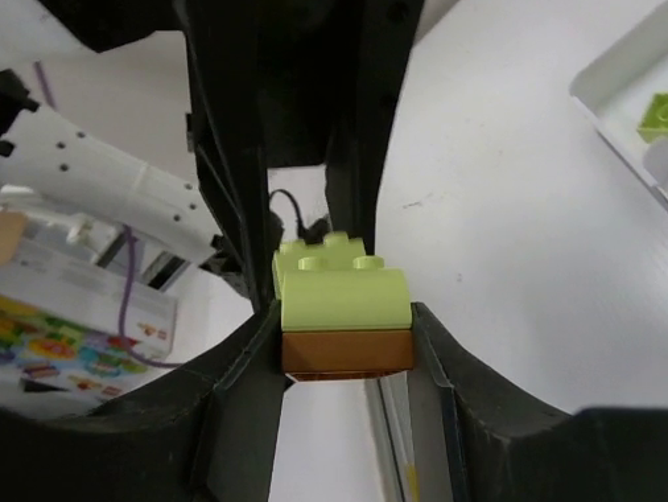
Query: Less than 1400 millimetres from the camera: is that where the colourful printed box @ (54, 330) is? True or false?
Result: true
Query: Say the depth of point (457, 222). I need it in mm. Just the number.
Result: 491
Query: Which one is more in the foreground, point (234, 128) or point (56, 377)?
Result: point (234, 128)
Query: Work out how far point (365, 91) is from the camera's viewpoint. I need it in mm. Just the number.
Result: 188
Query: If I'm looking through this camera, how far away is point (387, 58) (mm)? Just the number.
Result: 183
